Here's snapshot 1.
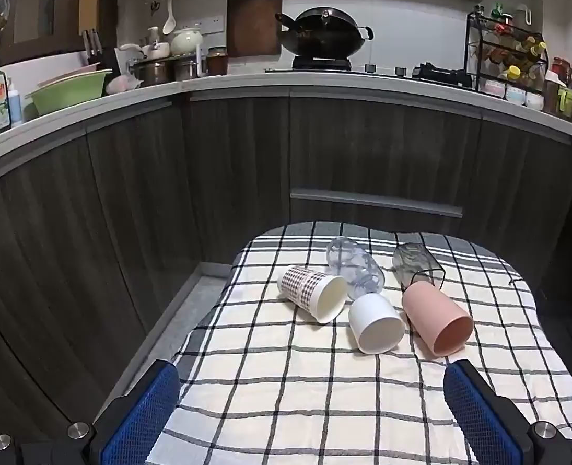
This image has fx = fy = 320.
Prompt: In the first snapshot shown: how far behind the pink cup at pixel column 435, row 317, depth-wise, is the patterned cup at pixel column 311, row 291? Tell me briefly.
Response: 0.062m more distance.

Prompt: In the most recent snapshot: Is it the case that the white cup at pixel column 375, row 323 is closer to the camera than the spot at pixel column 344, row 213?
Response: yes

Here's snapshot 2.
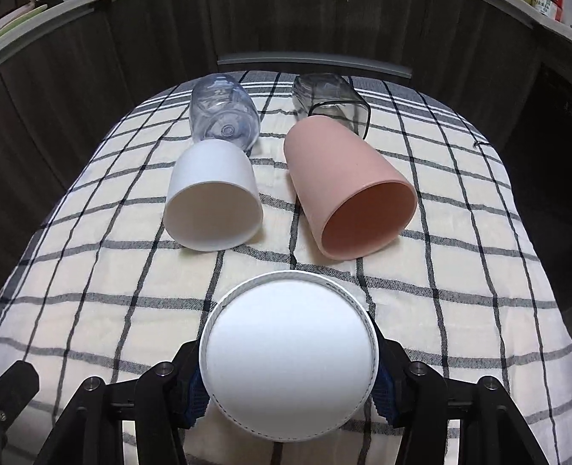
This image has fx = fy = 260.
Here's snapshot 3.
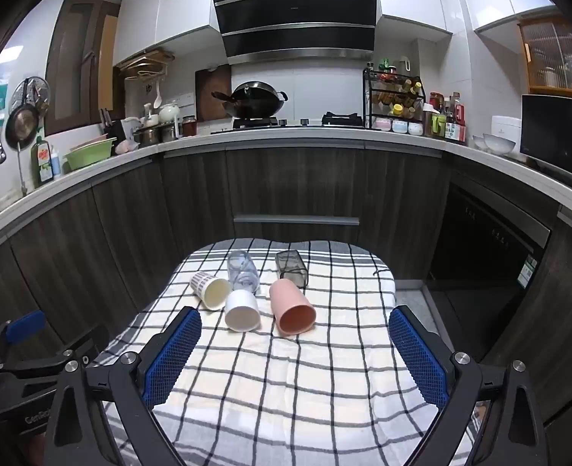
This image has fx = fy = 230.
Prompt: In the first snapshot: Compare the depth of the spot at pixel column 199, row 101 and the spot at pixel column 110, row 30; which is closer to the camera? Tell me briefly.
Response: The nearer one is the spot at pixel column 199, row 101.

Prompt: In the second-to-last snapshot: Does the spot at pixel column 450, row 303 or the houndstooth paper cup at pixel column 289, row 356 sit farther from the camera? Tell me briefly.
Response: It would be the spot at pixel column 450, row 303.

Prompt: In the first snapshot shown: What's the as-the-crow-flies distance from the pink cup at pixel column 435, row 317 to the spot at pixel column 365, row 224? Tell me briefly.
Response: I'd say 0.706m.

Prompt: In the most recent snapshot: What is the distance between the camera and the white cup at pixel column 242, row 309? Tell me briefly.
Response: About 0.405m.

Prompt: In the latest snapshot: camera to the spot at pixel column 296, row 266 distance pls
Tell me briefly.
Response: It's 0.527m away.

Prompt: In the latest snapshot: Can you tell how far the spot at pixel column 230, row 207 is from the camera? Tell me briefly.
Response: It's about 1.083m away.

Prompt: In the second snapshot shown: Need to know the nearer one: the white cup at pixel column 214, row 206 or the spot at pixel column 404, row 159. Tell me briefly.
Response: It looks like the white cup at pixel column 214, row 206 is nearer.

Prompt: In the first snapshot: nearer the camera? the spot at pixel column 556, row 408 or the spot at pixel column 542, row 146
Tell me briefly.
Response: The spot at pixel column 556, row 408 is nearer the lens.

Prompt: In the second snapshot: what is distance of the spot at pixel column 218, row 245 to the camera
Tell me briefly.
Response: About 0.191m from the camera.

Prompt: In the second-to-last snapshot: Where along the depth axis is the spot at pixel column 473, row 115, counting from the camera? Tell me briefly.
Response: Estimated at 0.637m.

